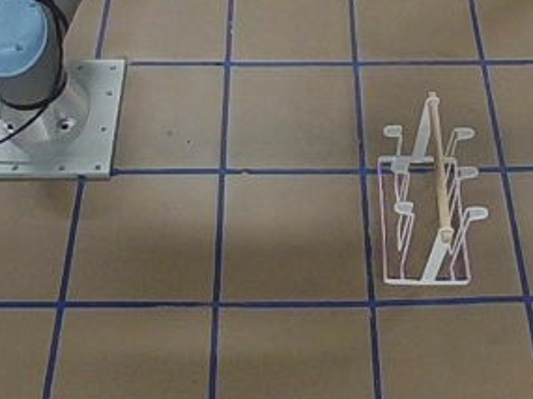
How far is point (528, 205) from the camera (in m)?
1.143
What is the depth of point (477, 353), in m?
1.021
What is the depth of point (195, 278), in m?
1.084
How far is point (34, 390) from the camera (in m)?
0.998
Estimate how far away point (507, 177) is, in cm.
116.7
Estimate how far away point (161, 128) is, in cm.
122.5
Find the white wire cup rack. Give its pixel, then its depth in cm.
(425, 225), 111.2 cm
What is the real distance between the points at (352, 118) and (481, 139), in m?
0.228
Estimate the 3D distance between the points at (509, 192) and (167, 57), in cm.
67.0
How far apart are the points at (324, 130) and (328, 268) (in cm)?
26.9
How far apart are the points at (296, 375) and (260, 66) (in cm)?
58.8
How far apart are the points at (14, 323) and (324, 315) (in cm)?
47.2
